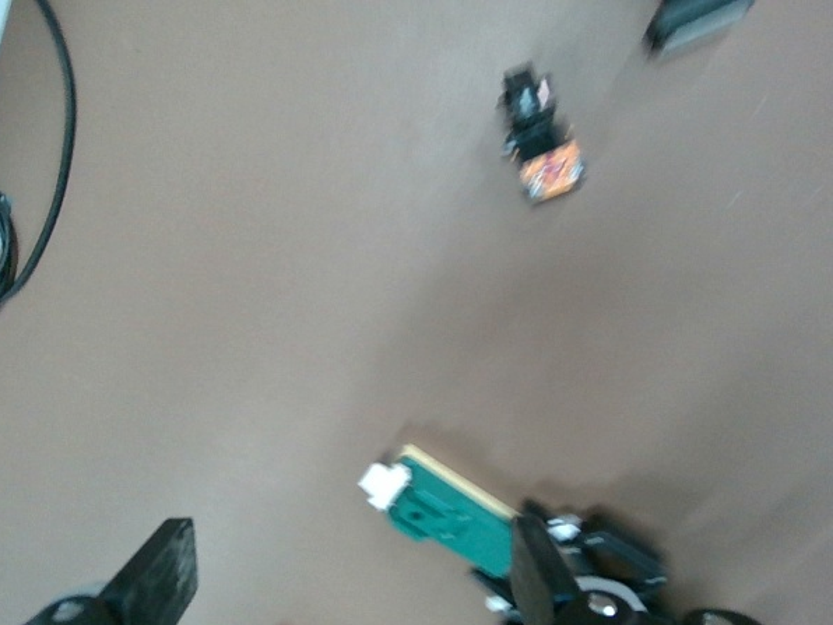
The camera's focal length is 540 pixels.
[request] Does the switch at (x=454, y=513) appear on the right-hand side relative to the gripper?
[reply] Yep.
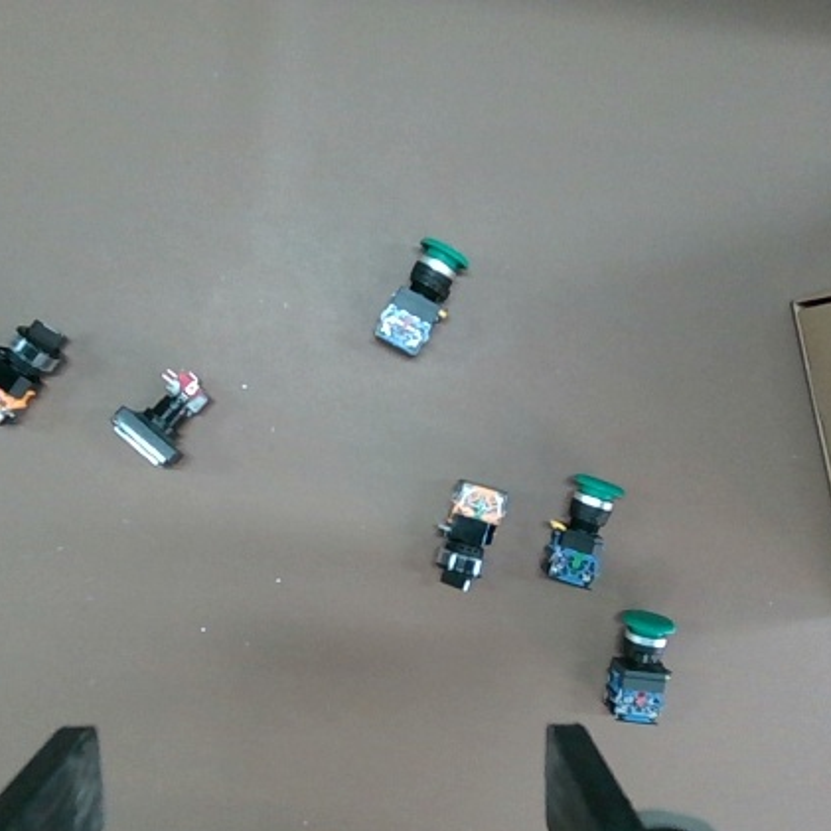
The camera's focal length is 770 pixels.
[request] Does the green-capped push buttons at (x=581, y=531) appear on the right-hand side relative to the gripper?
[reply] Yep.
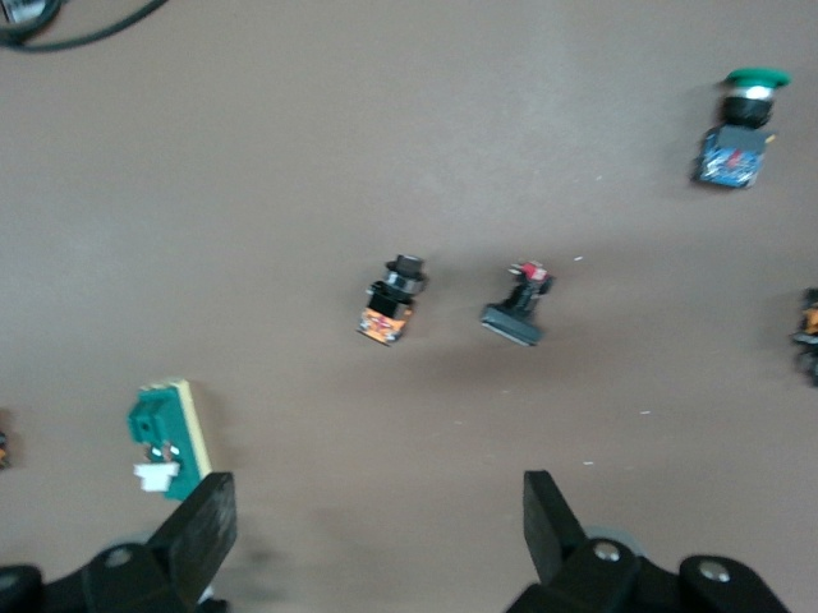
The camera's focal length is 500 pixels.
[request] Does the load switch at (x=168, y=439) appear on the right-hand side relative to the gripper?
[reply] Nope.
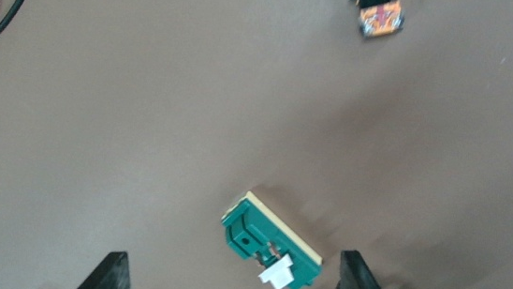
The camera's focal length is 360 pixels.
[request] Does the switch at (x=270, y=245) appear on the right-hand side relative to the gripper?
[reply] Yep.
